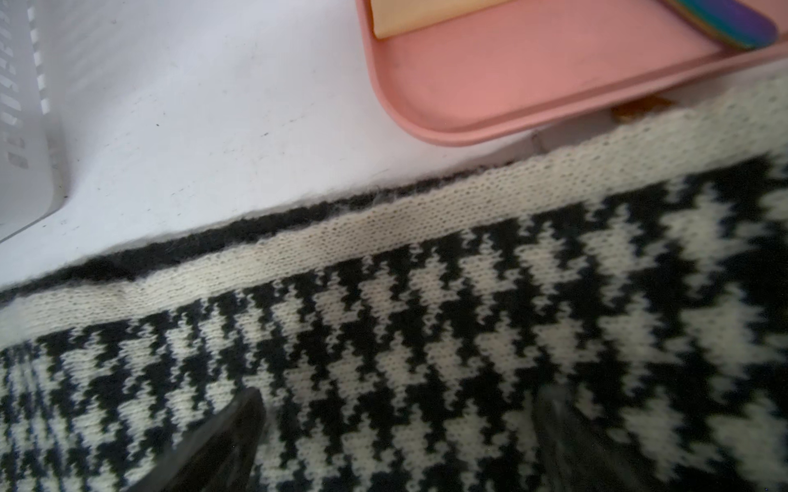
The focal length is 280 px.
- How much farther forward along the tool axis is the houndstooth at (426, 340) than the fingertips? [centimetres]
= 1.1
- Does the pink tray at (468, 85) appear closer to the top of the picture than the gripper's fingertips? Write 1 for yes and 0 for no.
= 1
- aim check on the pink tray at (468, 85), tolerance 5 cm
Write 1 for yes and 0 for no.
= 0
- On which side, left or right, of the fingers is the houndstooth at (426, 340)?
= right
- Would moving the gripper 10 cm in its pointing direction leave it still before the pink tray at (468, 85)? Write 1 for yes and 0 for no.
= 0
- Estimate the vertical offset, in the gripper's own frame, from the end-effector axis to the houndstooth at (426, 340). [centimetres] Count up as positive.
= +1.6
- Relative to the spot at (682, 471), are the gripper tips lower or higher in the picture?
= higher
